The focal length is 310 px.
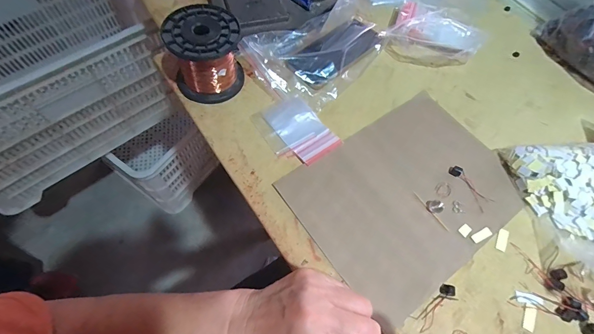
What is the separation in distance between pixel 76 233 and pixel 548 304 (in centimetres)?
126.7

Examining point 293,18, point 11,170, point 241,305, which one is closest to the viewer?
point 241,305

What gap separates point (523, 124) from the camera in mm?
475

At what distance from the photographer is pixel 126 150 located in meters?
1.191

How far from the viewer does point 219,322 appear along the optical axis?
252 millimetres

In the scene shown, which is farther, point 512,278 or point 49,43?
point 49,43

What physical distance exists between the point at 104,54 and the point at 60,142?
245 mm

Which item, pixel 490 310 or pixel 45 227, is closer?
pixel 490 310

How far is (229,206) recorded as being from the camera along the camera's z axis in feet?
3.667

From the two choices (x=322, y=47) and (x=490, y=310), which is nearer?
(x=490, y=310)

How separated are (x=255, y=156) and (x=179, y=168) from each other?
0.647 metres

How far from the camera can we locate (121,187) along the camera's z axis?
114.0cm

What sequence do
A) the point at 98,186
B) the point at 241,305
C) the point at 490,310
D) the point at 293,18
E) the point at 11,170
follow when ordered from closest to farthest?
the point at 241,305
the point at 490,310
the point at 293,18
the point at 11,170
the point at 98,186

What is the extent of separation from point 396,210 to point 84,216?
112.4cm

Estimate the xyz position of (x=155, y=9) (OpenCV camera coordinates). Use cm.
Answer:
(-24.8, -27.6, 54.2)

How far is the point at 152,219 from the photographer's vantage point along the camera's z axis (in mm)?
1116

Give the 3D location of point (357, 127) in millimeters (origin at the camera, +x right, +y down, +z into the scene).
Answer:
(84, -56, 444)

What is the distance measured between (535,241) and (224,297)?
14.52 inches

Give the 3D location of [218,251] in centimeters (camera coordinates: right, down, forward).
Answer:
(-27.9, 29.8, 110.4)

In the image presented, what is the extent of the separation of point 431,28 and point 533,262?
0.374 m

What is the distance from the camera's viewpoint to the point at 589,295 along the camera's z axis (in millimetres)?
356

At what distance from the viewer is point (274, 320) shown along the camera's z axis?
0.755 ft

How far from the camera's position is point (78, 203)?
1093 millimetres
